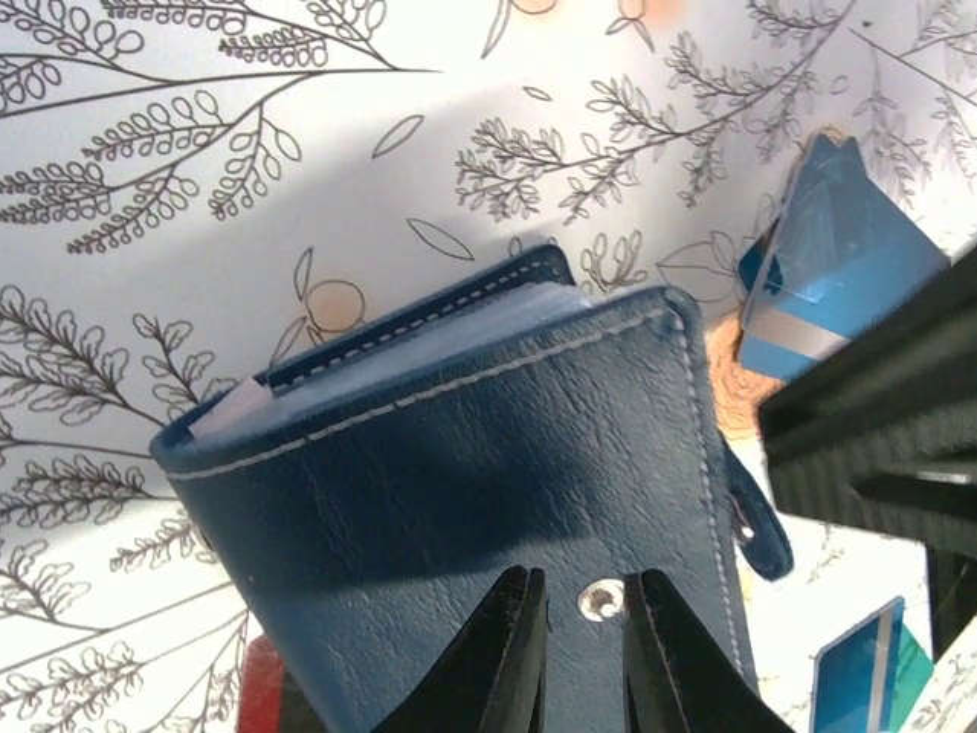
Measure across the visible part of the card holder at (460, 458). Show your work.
True span ~ 7.5 cm
Edges: (273, 640), (721, 435)
Span in pixels = sqrt((721 - 273)**2 + (640 - 435)**2) = 493 px
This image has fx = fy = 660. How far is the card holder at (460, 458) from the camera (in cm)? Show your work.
Depth = focal length * true span / span in pixels = 660 * 7.5 / 493 = 10.0 cm
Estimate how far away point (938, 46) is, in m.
0.188
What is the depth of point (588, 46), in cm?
12.4
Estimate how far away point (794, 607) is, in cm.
21.3
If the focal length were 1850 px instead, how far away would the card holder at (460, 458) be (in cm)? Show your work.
Depth = focal length * true span / span in pixels = 1850 * 7.5 / 493 = 28.1 cm
